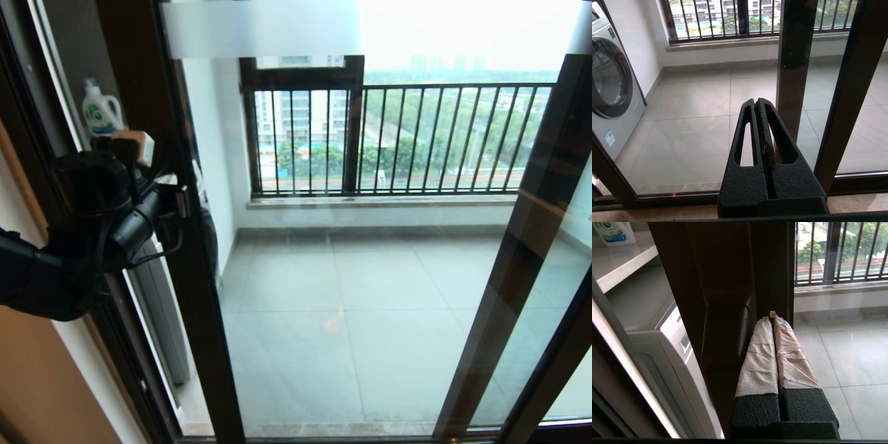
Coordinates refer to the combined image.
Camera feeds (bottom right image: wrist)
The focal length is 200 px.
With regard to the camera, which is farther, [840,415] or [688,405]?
[840,415]

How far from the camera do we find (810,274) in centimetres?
175.7

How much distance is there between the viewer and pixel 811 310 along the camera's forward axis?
1.846m

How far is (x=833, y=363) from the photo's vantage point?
144.0 cm

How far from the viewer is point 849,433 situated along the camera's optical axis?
41.47 inches

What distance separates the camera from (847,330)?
1.688m

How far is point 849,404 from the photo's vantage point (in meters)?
1.185

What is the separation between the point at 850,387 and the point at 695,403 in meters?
1.041

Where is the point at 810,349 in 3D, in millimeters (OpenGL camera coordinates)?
(558, -134, -1567)

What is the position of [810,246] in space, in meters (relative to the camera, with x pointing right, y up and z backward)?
(0.591, 0.721, -1.657)

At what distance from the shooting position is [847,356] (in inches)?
58.17

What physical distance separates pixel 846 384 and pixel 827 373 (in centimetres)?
14.1

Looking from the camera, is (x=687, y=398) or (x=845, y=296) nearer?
(x=687, y=398)

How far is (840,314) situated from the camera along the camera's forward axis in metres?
1.832

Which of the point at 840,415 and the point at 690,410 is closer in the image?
the point at 690,410

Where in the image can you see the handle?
(725,344)

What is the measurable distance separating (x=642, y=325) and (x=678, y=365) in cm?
15.2

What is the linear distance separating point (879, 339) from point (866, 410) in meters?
0.695
